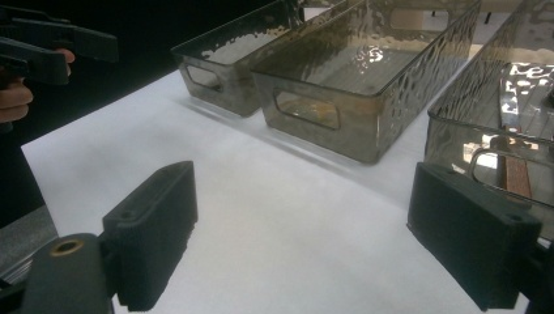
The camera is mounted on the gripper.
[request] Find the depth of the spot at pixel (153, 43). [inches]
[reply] Roughly 42.8 in.
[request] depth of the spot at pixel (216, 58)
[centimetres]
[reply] Roughly 46.8 cm.
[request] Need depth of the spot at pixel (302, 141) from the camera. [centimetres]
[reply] Roughly 32.2 cm.
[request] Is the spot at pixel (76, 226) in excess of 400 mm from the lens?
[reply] No.
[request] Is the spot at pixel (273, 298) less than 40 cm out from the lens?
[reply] Yes.
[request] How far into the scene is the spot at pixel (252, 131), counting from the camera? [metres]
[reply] Roughly 0.358 m.
